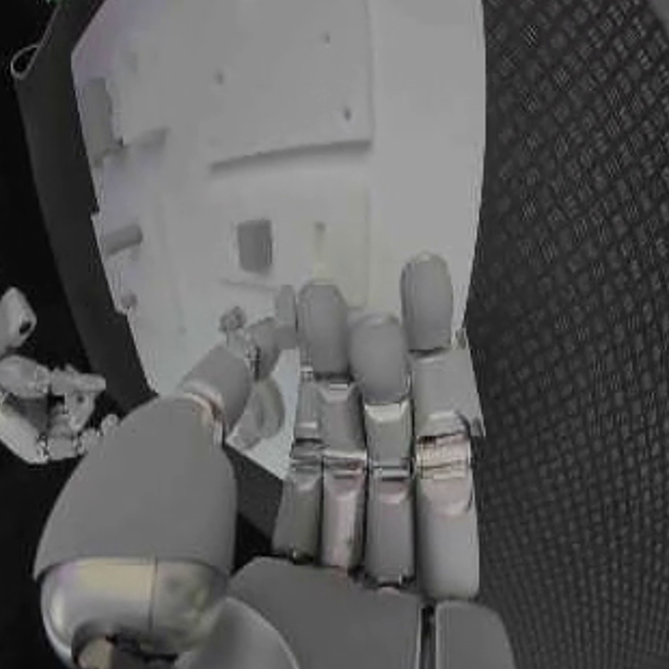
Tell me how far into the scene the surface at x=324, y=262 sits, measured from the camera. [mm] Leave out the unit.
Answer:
160
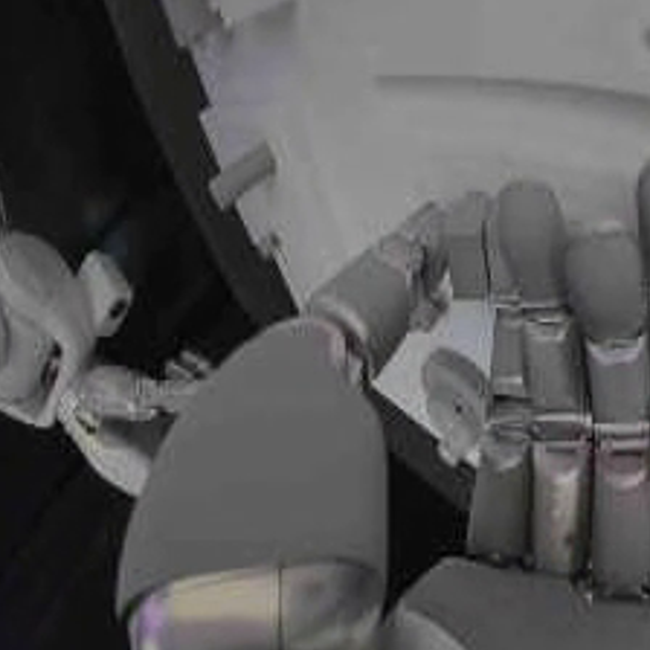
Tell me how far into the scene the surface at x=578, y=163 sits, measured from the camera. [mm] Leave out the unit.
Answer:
87
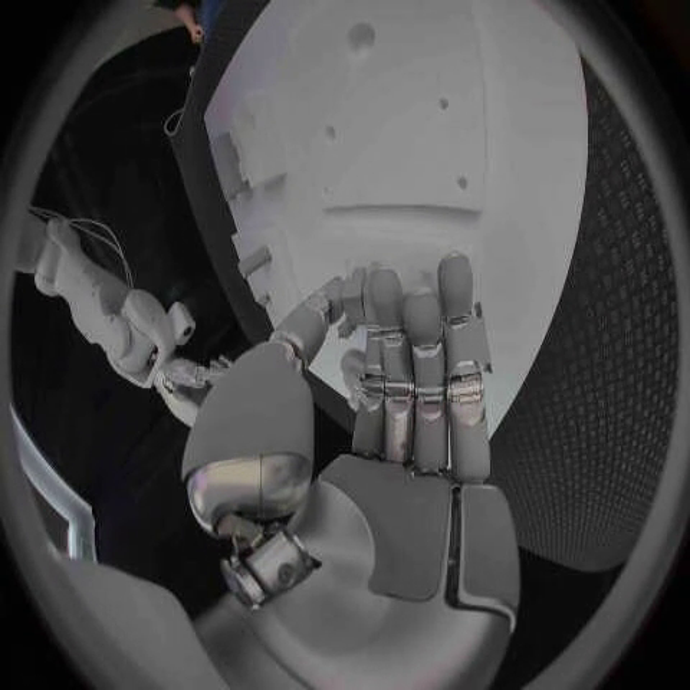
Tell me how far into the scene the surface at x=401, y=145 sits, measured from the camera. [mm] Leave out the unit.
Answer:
78
